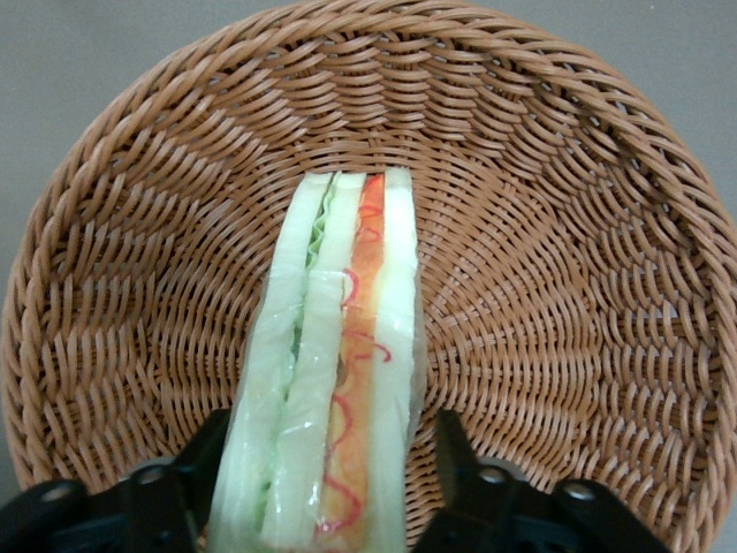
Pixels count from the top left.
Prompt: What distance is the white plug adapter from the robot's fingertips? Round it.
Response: I can't spot any white plug adapter.

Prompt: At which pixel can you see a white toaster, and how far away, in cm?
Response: The camera can't see the white toaster from here.

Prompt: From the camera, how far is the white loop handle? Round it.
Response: I can't answer that: there isn't a white loop handle in the photo.

